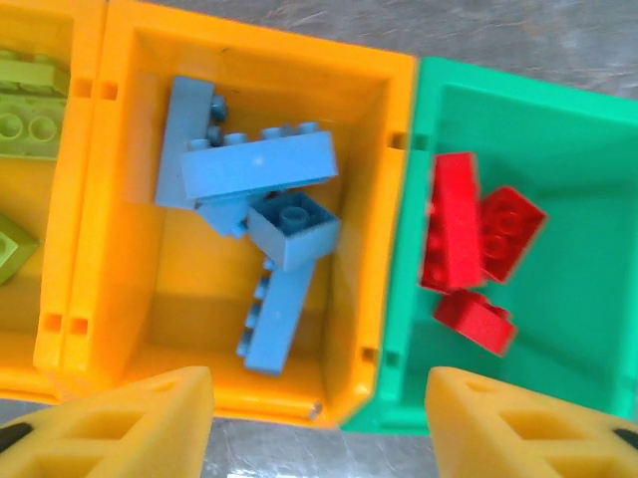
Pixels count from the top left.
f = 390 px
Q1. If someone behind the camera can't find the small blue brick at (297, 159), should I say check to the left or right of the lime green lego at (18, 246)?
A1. right

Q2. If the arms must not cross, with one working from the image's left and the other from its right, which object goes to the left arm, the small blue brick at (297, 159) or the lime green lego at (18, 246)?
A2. the lime green lego

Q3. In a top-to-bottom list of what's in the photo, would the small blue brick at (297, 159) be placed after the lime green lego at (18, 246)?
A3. no

